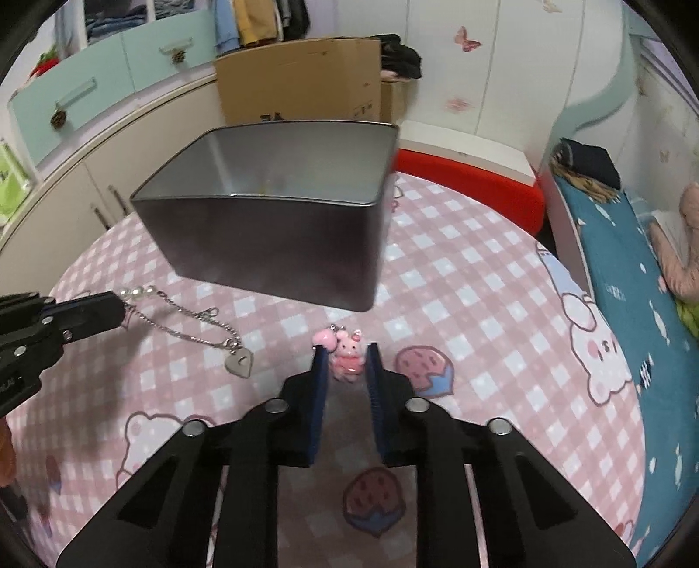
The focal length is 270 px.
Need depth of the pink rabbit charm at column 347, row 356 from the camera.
12.5 centimeters
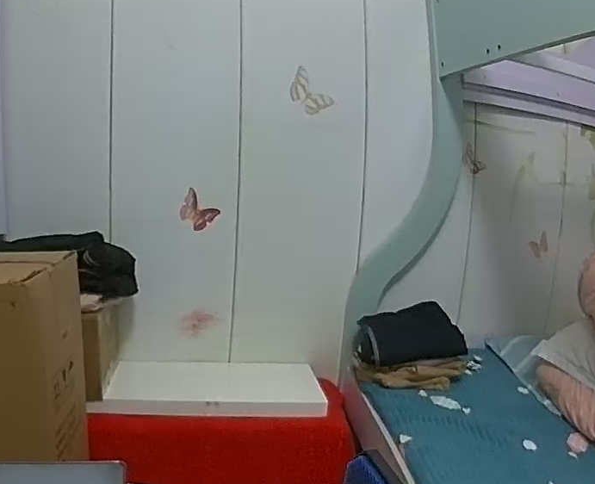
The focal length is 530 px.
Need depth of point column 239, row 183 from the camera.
167.7 centimeters
